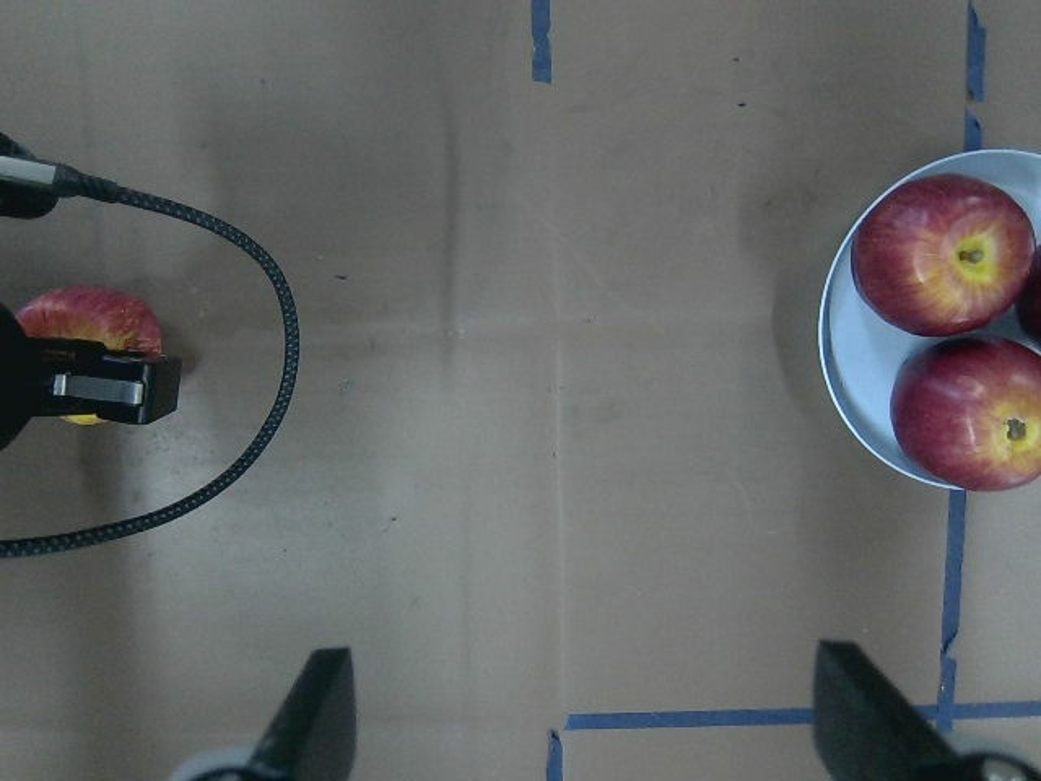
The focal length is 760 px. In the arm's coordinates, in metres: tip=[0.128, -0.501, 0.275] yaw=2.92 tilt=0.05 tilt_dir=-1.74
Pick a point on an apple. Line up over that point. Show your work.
Apple: at (945, 244)
Where the gripper would land: (548, 463)
Gap right in the picture: about 0.184 m
Gap up in the picture: about 0.109 m
Picture right, in the arm's axes = (cos(yaw), sin(yaw)) = (cos(2.92), sin(2.92)) = (-0.976, 0.220)
Picture up, in the arm's axes = (-sin(yaw), cos(yaw)) = (-0.220, -0.976)
Move = gap right * picture right + gap up * picture up = 0.184 * (-0.976, 0.220) + 0.109 * (-0.220, -0.976) = (-0.204, -0.066) m
Target = tip + move = (0.128, -0.501) + (-0.204, -0.066) = (-0.076, -0.567) m
Distance to move = sqrt((-0.204)^2 + (-0.066)^2) = 0.214 m
Lined up before the move (within 0.02 m)? 0.214 >= 0.02, so no
